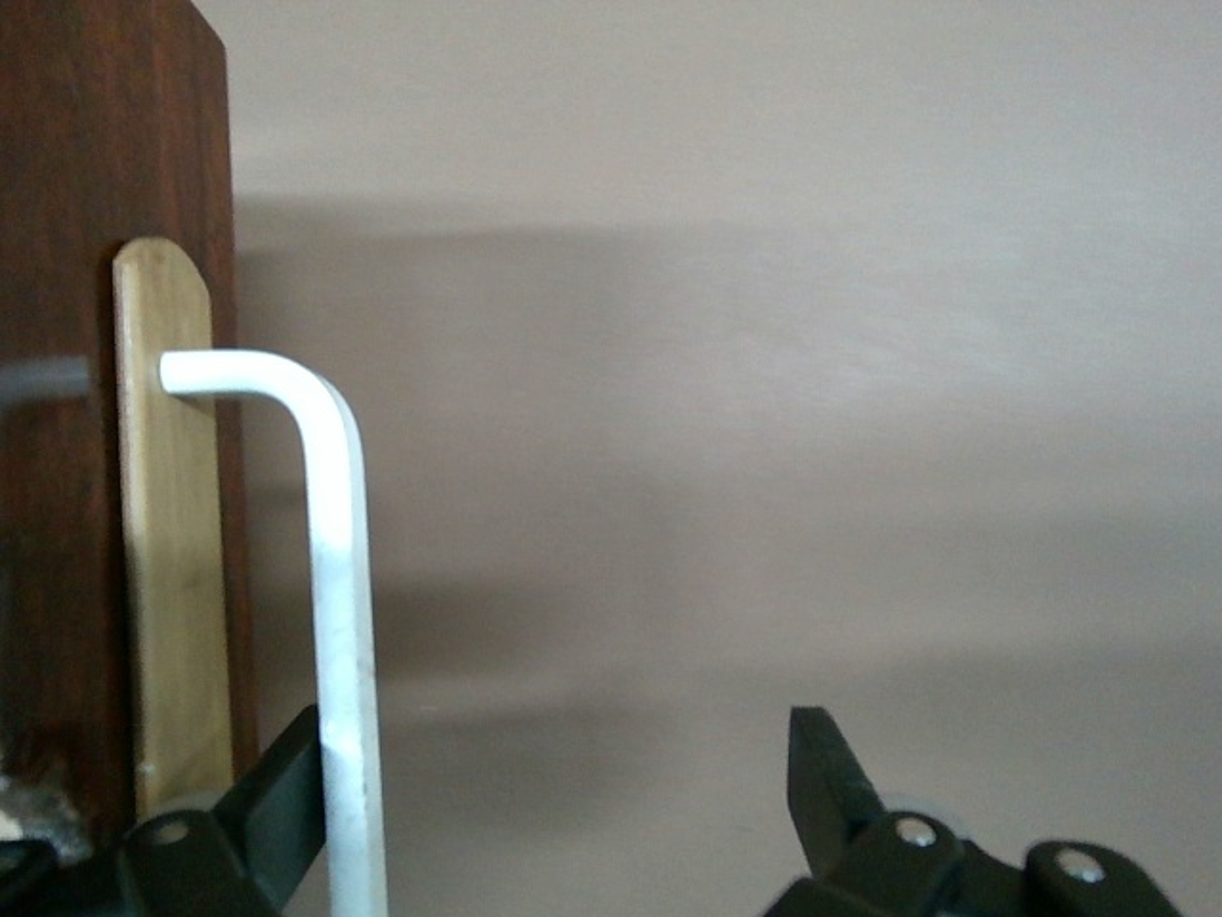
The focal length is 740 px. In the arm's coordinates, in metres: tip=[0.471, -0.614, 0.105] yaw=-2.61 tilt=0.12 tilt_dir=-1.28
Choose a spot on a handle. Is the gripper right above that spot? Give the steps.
Handle: pixel (337, 631)
Going straight down, the gripper lands at: (581, 643)
Gap right in the picture ≈ -0.039 m
Gap up in the picture ≈ 0.032 m
Picture right, in the arm's axes = (cos(yaw), sin(yaw)) = (cos(-2.61), sin(-2.61)) = (-0.862, -0.507)
Picture up, in the arm's axes = (-sin(yaw), cos(yaw)) = (0.507, -0.862)
Move = gap right * picture right + gap up * picture up = -0.039 * (-0.862, -0.507) + 0.032 * (0.507, -0.862) = (0.050, -0.008) m
New position = tip + move = (0.471, -0.614) + (0.050, -0.008) = (0.521, -0.622) m
Length of the move = sqrt(0.050^2 + (-0.008)^2) = 0.051 m
Lined up (within 0.02 m)? 0.051 >= 0.02, so no
